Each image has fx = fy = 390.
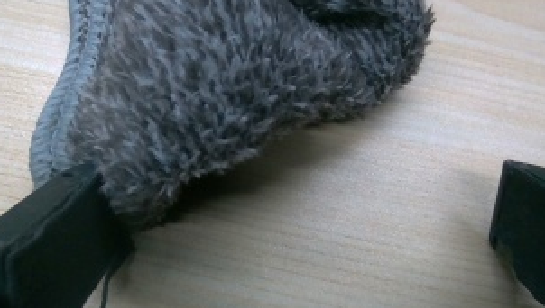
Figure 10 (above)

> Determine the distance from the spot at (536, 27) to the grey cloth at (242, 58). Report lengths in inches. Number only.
4.7
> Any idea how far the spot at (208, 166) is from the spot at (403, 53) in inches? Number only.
2.1
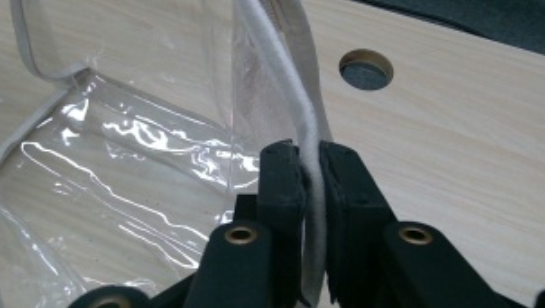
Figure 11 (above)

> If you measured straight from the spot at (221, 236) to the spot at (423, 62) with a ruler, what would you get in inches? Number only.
13.5
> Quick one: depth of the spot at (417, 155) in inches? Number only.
12.2
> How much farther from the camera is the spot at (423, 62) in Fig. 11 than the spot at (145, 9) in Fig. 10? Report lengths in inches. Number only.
11.6
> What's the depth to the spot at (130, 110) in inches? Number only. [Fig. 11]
13.0
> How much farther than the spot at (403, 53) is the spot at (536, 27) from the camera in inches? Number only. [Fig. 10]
1.6
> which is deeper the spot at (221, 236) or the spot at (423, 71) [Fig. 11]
spot at (423, 71)
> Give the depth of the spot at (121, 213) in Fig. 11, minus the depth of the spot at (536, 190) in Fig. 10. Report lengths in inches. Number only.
8.3
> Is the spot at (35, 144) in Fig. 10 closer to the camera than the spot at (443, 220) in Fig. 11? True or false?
true
